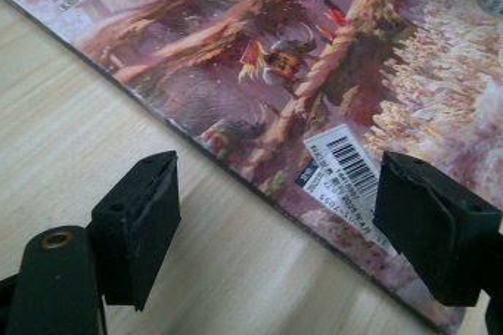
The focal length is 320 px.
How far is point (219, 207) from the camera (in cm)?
11.0
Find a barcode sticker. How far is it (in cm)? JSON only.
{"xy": [338, 179], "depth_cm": 11.8}
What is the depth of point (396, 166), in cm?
8.6
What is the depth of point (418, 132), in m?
0.130
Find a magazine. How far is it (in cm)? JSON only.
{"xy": [307, 74], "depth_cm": 13.6}
